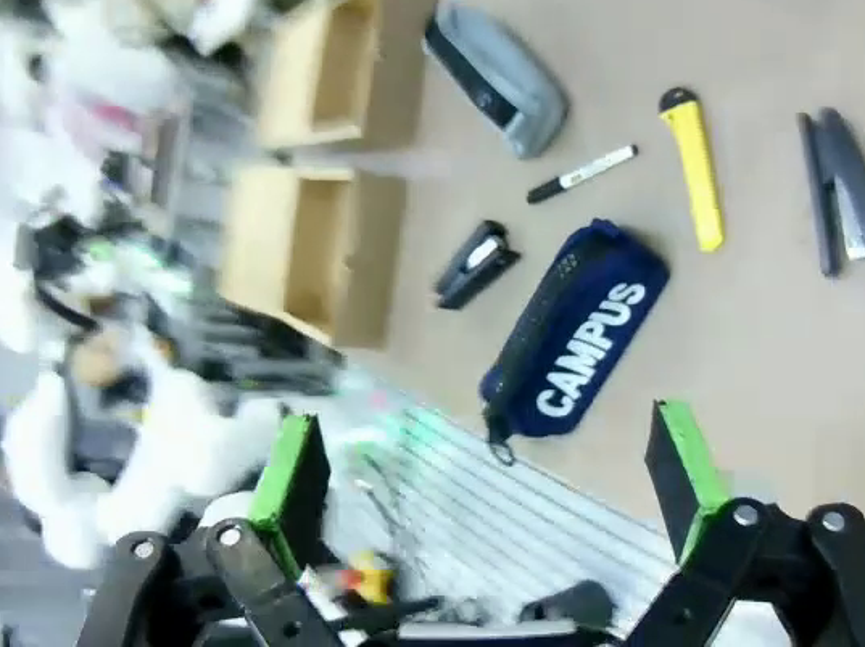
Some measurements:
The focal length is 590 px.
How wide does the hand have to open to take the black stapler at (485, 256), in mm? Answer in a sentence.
The real-world width of the black stapler at (485, 256) is close to 50 mm.

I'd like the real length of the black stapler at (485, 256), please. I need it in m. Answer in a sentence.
Physically, the black stapler at (485, 256) is about 0.116 m in length.

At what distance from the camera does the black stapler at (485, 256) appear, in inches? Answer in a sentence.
The range from the camera to the black stapler at (485, 256) is 25.0 in.

